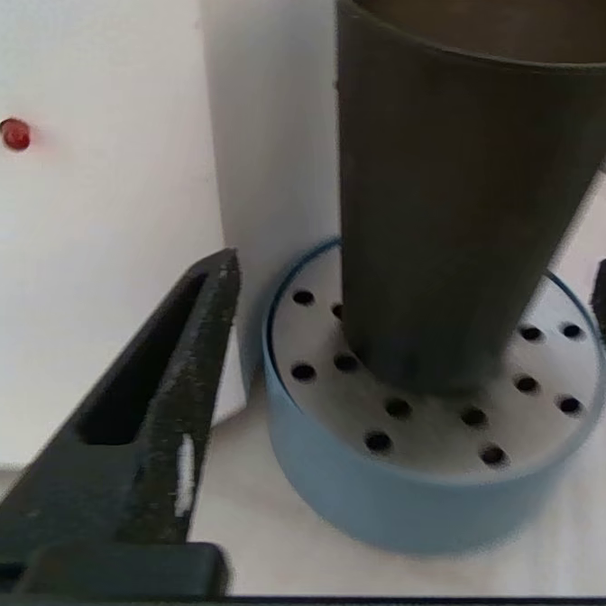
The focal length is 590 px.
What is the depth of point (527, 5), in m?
0.165
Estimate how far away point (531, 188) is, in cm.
13.3
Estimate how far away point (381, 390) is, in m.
0.193
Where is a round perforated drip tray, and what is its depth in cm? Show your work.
Location: (408, 502)
Edges: (267, 383), (593, 431)
Size in the image = √((593 − 267)² + (431 − 383)²) = 330 px
Actual size ≈ 10.7 cm
Depth = focal length × actual size / size in the image = 590 × 10.7 / 330 = 19.1 cm
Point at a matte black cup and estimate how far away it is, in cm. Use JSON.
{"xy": [471, 187], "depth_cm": 13.3}
